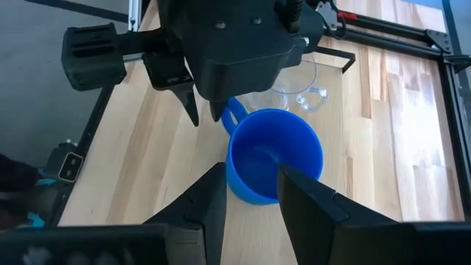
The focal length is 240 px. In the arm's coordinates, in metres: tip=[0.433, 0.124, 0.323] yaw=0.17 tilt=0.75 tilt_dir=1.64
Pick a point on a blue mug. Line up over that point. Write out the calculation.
Blue mug: at (274, 138)
Spot straight below the gripper: (224, 214)
Offset right in the picture ≈ 0.049 m
Offset up in the picture ≈ 0.076 m
Picture right, in the arm's axes = (cos(yaw), sin(yaw)) = (cos(0.17), sin(0.17)) = (0.986, 0.169)
Picture up, in the arm's axes = (-sin(yaw), cos(yaw)) = (-0.169, 0.986)
Move = offset right × picture right + offset up × picture up = 0.049 × (0.986, 0.169) + 0.076 × (-0.169, 0.986) = (0.035, 0.083) m
Goal = tip + move = (0.433, 0.124) + (0.035, 0.083) = (0.468, 0.207) m
Distance to move = √(0.035² + 0.083²) = 0.090 m
Already lined up (within 0.02 m)? 0.090 ≥ 0.02, so no
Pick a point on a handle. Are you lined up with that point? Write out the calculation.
Handle: at (234, 107)
Spot straight below the gripper: (224, 214)
Offset right in the picture ≈ -0.002 m
Offset up in the picture ≈ 0.089 m
Picture right, in the arm's axes = (cos(yaw), sin(yaw)) = (cos(0.17), sin(0.17)) = (0.986, 0.169)
Picture up, in the arm's axes = (-sin(yaw), cos(yaw)) = (-0.169, 0.986)
Move = offset right × picture right + offset up × picture up = -0.002 × (0.986, 0.169) + 0.089 × (-0.169, 0.986) = (-0.017, 0.087) m
Goal = tip + move = (0.433, 0.124) + (-0.017, 0.087) = (0.416, 0.211) m
Distance to move = √((-0.017)² + 0.087²) = 0.089 m
Lined up (within 0.02 m)? 0.089 ≥ 0.02, so no
